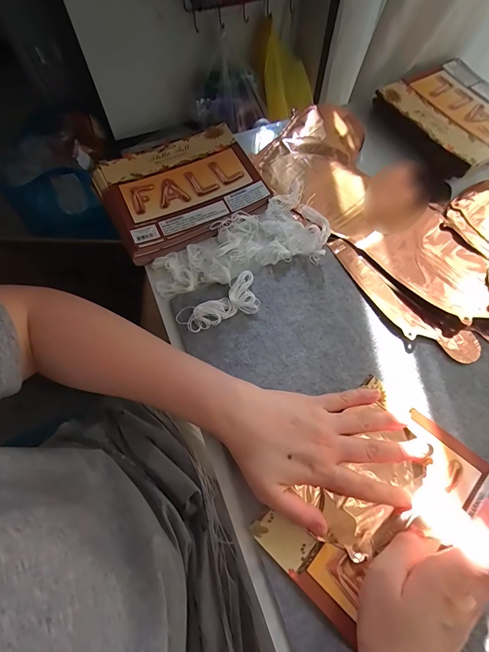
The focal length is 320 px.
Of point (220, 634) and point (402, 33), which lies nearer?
point (220, 634)

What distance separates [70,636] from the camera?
0.658ft

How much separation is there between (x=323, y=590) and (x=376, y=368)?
8.11 inches

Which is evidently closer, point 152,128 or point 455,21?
point 455,21

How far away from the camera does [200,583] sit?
426 millimetres

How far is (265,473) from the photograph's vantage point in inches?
11.00

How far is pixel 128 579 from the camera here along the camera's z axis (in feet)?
1.094

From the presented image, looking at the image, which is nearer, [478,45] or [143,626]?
[143,626]

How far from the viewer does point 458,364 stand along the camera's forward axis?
352mm

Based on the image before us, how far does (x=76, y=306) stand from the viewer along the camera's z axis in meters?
0.306

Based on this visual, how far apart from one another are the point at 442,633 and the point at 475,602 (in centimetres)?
3.0

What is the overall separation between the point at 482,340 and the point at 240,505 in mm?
317

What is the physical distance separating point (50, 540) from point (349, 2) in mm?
918

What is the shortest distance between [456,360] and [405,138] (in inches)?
13.96

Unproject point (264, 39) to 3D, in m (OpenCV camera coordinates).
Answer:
(0.053, -0.770, 0.869)

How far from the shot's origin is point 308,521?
27.4 centimetres

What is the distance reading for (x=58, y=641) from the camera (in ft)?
0.639

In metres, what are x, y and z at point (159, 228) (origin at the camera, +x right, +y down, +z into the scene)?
(-0.109, -0.124, 0.414)

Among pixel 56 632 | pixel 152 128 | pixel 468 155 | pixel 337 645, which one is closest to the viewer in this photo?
pixel 56 632

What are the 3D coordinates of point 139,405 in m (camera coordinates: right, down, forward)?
(-0.165, 0.125, 0.509)

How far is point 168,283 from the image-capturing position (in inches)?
15.60

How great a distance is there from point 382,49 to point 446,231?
0.319 meters

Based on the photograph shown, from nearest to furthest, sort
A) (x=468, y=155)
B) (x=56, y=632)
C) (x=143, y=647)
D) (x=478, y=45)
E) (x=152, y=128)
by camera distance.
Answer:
(x=56, y=632) → (x=143, y=647) → (x=468, y=155) → (x=478, y=45) → (x=152, y=128)
